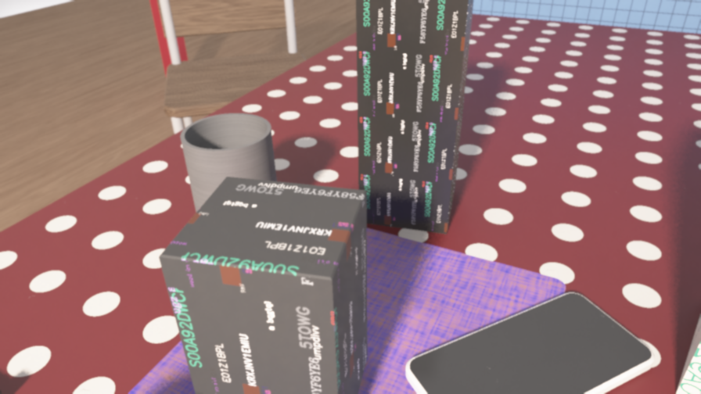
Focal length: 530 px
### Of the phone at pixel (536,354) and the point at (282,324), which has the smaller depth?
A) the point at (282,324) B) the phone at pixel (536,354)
A

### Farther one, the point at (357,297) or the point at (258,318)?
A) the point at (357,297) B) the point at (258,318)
A

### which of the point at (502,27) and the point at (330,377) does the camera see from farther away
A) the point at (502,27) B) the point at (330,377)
A

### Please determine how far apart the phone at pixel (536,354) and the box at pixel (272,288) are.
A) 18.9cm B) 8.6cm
A

